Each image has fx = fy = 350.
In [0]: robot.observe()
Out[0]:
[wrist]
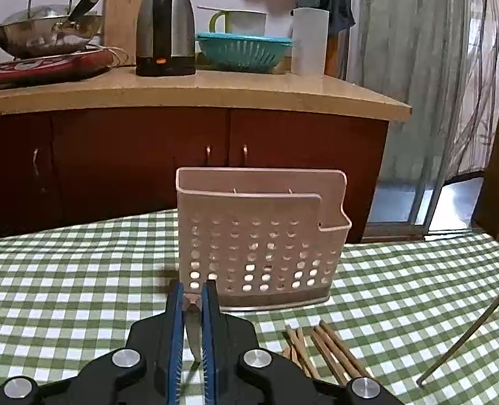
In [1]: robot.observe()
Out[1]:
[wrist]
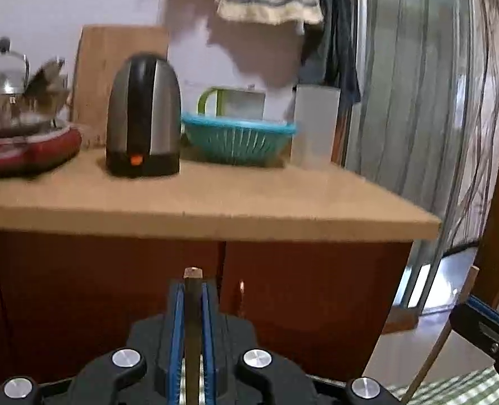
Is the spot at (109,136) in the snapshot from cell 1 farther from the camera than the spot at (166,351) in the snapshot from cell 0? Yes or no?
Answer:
Yes
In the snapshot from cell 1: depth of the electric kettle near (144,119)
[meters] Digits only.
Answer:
0.568
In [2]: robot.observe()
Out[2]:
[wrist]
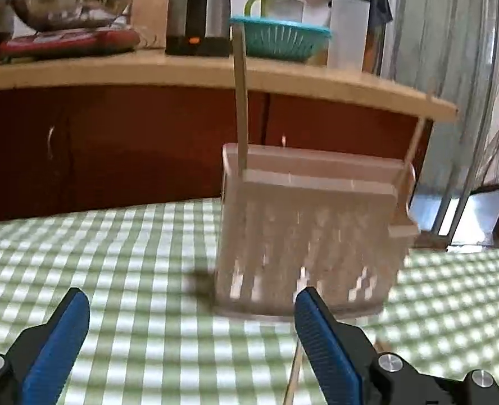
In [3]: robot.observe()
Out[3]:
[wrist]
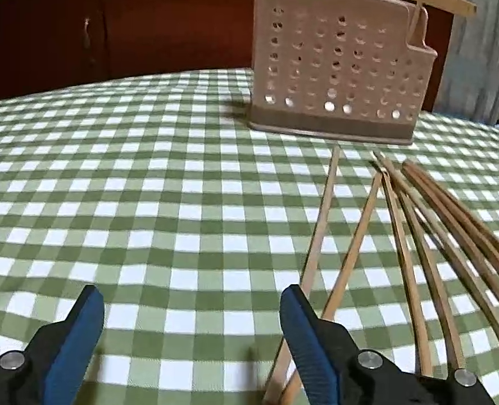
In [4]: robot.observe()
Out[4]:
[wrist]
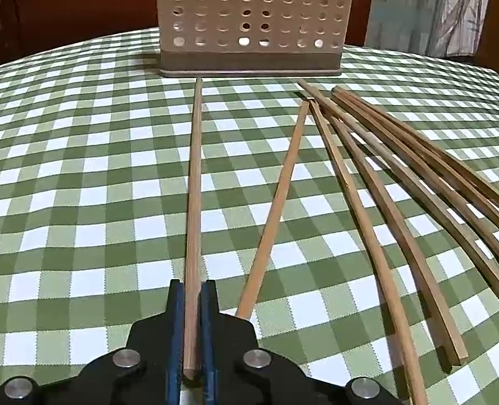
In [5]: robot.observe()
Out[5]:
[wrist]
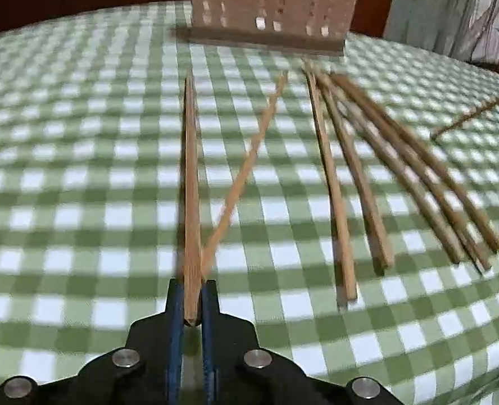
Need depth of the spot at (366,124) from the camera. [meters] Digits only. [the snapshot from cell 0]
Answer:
0.724
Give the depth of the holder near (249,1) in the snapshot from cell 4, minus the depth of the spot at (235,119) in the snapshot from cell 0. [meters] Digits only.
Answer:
-0.411
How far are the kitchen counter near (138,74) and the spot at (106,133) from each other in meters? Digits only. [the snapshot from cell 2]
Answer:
0.131
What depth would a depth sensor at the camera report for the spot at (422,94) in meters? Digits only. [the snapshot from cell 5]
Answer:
0.361
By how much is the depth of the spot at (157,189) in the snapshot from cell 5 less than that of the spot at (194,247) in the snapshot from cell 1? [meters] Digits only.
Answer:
0.304
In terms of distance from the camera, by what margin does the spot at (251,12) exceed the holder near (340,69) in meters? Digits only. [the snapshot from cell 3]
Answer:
0.296
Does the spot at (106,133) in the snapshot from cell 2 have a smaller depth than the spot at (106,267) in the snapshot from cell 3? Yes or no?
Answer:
No
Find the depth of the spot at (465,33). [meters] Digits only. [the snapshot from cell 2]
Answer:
1.345
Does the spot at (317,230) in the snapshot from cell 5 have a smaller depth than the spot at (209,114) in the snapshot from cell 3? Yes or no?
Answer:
Yes
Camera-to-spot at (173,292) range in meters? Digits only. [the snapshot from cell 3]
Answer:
0.176
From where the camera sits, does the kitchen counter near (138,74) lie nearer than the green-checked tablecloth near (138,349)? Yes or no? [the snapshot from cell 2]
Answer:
No
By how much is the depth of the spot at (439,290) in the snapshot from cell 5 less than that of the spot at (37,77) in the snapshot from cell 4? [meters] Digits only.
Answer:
0.111
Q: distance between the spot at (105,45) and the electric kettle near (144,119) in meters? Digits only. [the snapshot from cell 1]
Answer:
0.453
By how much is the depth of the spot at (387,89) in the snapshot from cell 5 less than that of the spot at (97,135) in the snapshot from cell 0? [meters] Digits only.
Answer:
0.283
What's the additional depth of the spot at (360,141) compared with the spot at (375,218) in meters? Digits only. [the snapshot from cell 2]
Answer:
0.385
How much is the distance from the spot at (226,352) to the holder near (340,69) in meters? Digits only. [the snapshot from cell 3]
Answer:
0.254
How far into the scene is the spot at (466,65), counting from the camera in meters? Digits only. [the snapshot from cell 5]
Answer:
0.512
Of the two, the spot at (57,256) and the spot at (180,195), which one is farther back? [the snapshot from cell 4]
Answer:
spot at (180,195)
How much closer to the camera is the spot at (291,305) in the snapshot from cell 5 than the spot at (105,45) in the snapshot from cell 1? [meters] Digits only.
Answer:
0.676
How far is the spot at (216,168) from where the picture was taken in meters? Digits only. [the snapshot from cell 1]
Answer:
0.749
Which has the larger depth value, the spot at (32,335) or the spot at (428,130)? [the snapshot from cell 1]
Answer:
spot at (428,130)
